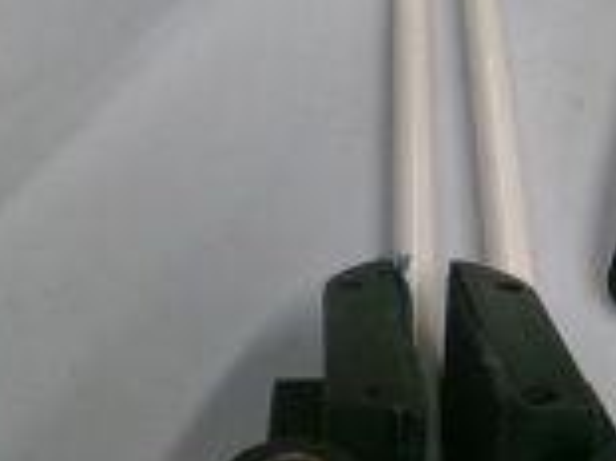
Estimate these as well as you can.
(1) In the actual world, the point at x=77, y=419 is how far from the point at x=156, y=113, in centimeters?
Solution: about 4.8 cm
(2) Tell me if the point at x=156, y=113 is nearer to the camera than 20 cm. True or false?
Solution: true
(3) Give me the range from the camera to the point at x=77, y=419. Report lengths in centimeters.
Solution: about 11.1 cm
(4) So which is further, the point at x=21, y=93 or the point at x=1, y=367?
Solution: the point at x=21, y=93
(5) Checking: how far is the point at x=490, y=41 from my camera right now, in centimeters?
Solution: about 13.8 cm
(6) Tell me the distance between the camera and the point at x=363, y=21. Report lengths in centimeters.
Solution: about 14.1 cm
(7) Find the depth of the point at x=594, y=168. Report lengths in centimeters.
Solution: about 12.9 cm
